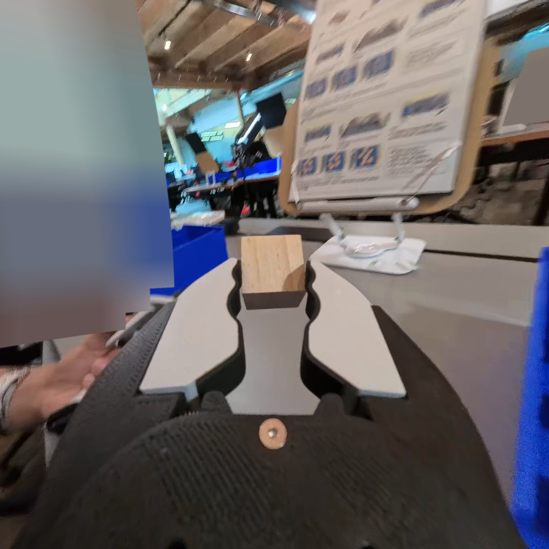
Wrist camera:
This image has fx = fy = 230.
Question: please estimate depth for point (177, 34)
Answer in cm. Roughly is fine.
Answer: Somewhere near 484 centimeters.

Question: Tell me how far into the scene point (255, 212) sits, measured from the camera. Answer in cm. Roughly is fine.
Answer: The depth is 308 centimeters.

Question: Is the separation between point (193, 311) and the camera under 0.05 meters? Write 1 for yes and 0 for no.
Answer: 0

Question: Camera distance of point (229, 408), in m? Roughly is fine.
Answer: Approximately 0.06 meters.

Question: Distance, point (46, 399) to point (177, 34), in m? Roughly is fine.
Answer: Somewhere around 7.16 meters.

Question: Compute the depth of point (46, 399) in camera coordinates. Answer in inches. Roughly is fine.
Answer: Estimated at 9 inches.

